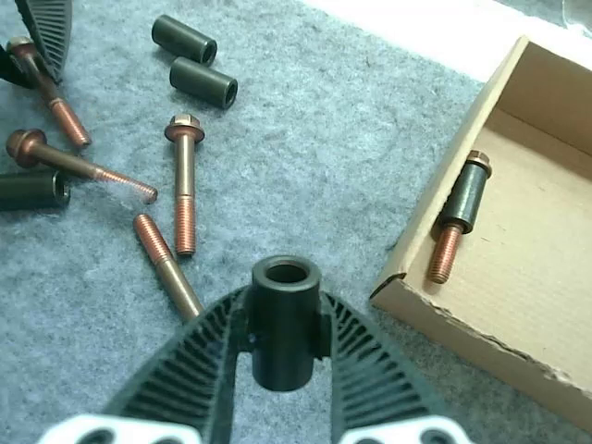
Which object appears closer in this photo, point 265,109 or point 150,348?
point 150,348

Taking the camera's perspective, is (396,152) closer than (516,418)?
No

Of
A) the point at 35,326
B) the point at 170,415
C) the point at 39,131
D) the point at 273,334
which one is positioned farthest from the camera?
the point at 39,131

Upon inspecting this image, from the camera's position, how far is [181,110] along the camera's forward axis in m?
0.24

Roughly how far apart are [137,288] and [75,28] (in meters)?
0.17

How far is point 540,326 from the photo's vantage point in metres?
0.21

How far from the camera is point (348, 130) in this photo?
0.798ft

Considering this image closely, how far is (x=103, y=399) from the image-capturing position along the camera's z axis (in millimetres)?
179

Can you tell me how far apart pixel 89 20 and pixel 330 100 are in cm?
15.6

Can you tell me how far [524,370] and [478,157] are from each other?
107 mm

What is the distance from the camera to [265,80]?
251 mm

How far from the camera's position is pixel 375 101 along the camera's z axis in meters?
0.25

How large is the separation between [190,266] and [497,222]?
164 mm

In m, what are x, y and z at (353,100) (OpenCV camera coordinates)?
(0.028, -0.074, 0.252)

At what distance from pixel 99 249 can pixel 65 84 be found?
104 millimetres

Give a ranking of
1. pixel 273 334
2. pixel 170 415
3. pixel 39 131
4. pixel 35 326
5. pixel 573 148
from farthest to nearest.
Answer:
pixel 573 148 → pixel 39 131 → pixel 35 326 → pixel 273 334 → pixel 170 415

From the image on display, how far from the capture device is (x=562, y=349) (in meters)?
0.20

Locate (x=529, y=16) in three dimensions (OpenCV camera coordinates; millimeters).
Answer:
(158, -147, 296)

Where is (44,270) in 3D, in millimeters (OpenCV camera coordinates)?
(-123, 22, 197)

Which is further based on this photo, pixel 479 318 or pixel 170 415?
pixel 479 318

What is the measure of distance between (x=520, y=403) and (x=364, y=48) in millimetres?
219

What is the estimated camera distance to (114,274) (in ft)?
0.65

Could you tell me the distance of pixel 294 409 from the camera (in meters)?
0.18
